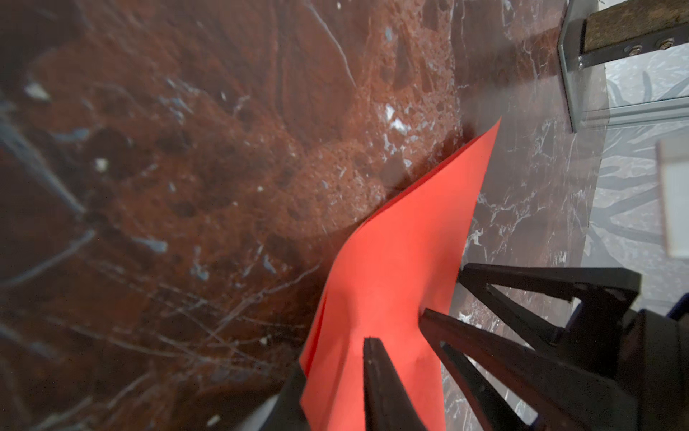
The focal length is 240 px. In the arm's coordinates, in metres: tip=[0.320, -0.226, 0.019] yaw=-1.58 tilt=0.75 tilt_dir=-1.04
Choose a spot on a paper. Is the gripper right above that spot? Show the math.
Paper: at (395, 267)
Spot straight below the gripper: (332, 341)
Gap right in the image ≈ 0.040 m
Gap up in the image ≈ 0.021 m
Image right, in the arm's axes = (cos(yaw), sin(yaw)) = (cos(-1.58), sin(-1.58)) = (-0.009, -1.000)
Image up, in the arm's axes = (-sin(yaw), cos(yaw)) = (1.000, -0.009)
Move = gap right · image right + gap up · image up = 0.040 · (-0.009, -1.000) + 0.021 · (1.000, -0.009) = (0.021, -0.040) m
New position = tip + move = (0.320, -0.226) + (0.021, -0.040) = (0.341, -0.266) m
Length of the move = √(0.021² + (-0.040)²) = 0.045 m
Lined up (within 0.02 m)? 0.045 ≥ 0.02, so no
